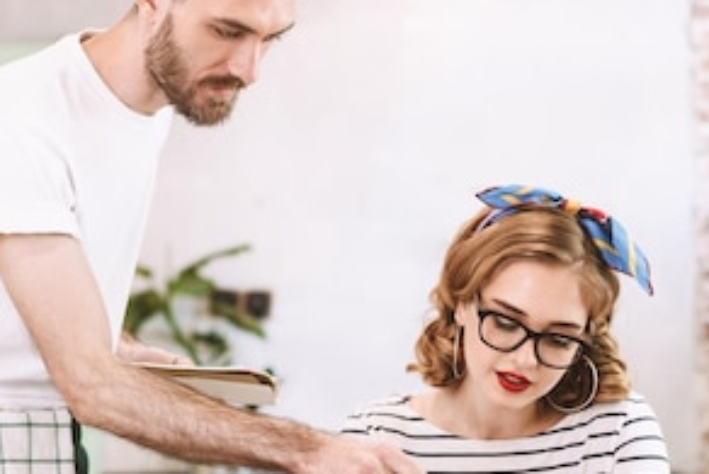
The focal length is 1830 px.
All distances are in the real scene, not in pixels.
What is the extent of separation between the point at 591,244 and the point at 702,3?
10.1 feet

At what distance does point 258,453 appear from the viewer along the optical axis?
83.0 inches

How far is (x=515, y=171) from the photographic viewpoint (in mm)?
5346

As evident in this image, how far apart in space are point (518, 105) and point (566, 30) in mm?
264

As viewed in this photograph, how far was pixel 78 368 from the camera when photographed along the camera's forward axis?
216 centimetres

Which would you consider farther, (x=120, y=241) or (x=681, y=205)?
(x=681, y=205)

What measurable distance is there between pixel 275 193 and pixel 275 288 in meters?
0.28

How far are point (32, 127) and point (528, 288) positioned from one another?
0.65 m

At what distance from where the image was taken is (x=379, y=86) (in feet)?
17.6

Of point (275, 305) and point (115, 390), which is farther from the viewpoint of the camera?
point (275, 305)

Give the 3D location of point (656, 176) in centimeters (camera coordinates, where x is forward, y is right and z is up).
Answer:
(530, 88, 18)

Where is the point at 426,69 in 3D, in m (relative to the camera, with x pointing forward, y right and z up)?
(5.36, 0.21, 0.49)

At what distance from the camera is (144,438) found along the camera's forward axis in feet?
7.09

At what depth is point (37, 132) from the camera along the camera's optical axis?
225 cm

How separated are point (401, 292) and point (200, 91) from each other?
295cm

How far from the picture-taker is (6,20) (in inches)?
210

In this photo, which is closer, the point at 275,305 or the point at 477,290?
the point at 477,290

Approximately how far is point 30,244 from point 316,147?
10.4 feet

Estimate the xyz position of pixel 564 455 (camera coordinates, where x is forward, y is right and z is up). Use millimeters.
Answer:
(2354, 271, -282)

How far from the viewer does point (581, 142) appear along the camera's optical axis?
5.33m

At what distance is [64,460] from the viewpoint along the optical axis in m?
2.25
